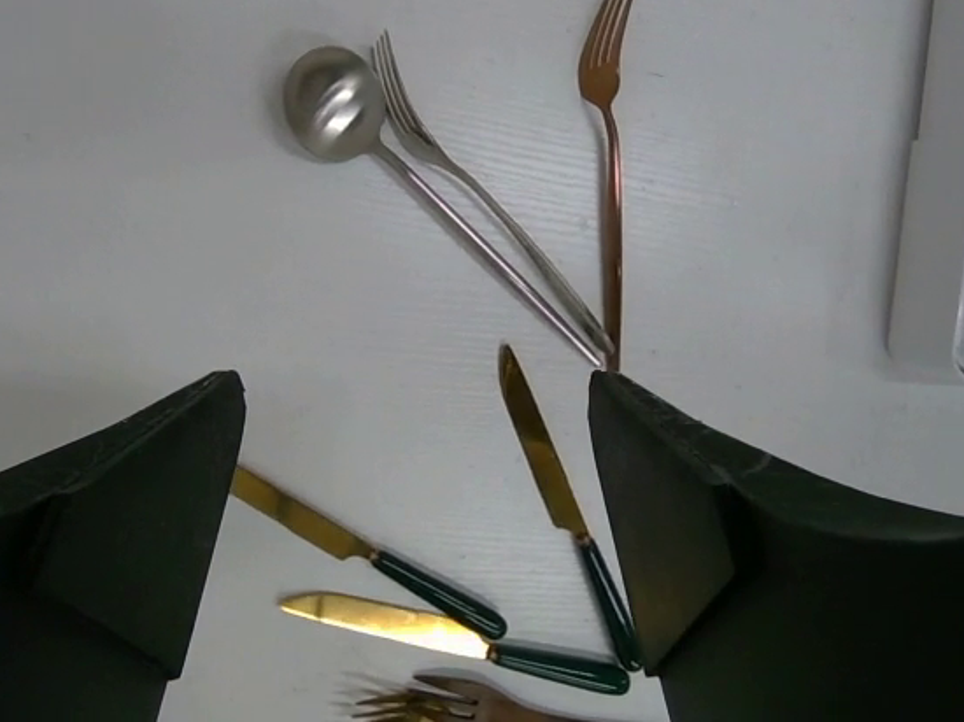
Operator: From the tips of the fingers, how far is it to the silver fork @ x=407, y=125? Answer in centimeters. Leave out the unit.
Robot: 21.2
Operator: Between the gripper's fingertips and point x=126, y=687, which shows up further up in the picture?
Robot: the gripper's fingertips
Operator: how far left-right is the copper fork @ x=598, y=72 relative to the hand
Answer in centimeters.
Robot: right by 8.9
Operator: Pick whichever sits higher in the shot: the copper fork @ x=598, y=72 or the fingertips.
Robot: the copper fork @ x=598, y=72
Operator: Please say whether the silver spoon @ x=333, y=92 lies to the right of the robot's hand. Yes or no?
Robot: no
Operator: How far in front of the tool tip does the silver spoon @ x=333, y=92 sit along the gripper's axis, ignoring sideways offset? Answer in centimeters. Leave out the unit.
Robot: 18.3
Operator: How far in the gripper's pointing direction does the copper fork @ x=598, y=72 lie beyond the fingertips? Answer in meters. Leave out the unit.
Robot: 0.233
